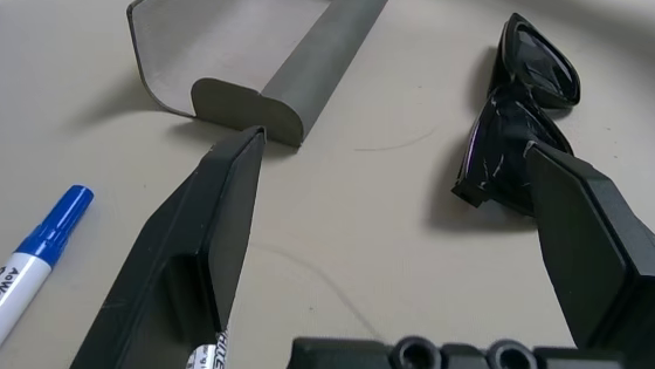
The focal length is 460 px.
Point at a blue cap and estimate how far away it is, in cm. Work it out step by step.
Pixel: (45, 243)
Endpoints: (36, 256), (87, 188)
Size in the image = √((87 − 36)² + (256 − 188)²) = 85 px
Real size ≈ 3.2 cm
Depth = focal length × real size ÷ size in the image = 460 × 3.2 ÷ 85 = 17.3 cm
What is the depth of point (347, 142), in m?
0.226
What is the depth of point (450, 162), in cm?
22.1
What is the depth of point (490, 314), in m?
0.166
